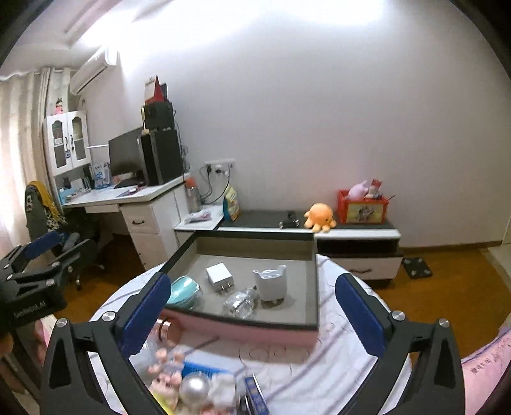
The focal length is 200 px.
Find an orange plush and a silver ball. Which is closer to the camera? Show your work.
Orange plush: pixel (320, 215), depth ≈ 109.7 cm
Silver ball: pixel (195, 381), depth ≈ 15.9 cm
Depths: 15.9 < 109.7
Closer to the camera: silver ball
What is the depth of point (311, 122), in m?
1.145
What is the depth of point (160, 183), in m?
1.214
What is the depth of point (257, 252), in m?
0.440
